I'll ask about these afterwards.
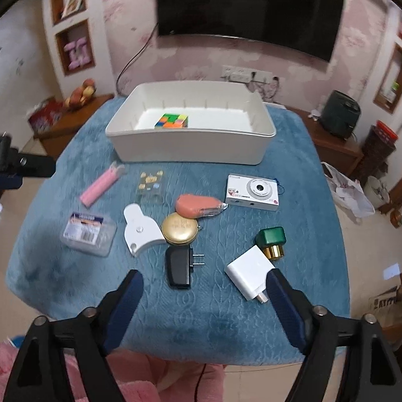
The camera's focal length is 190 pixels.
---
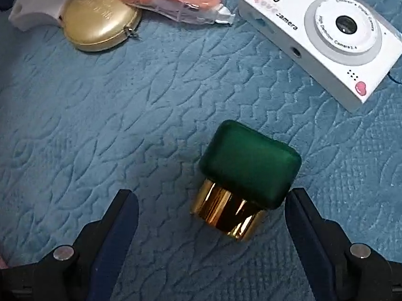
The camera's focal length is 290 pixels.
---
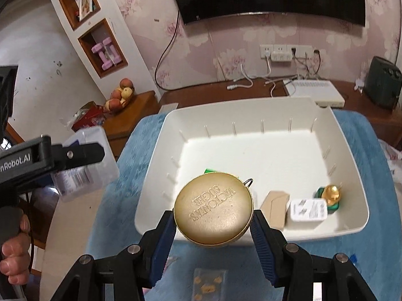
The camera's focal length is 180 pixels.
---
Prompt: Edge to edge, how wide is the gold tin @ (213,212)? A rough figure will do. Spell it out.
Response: five centimetres

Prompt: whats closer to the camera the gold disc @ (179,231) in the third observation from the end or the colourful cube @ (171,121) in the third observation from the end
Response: the gold disc

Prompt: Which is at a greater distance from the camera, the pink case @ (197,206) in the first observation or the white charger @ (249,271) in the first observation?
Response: the pink case

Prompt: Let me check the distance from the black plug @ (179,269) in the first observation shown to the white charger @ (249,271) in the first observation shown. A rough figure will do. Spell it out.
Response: nine centimetres

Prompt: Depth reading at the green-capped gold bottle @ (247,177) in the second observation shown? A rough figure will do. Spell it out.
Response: eleven centimetres

